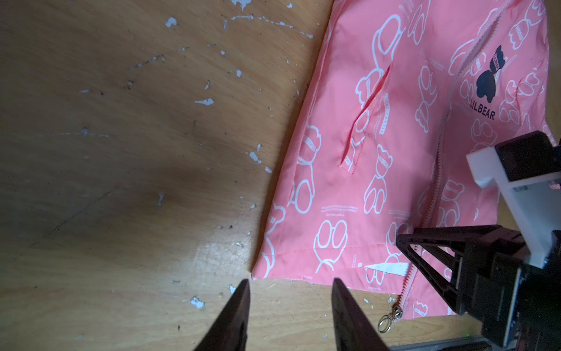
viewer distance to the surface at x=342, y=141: 7 inches
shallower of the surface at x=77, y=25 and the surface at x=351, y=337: The surface at x=351, y=337
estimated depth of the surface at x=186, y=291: 6 inches
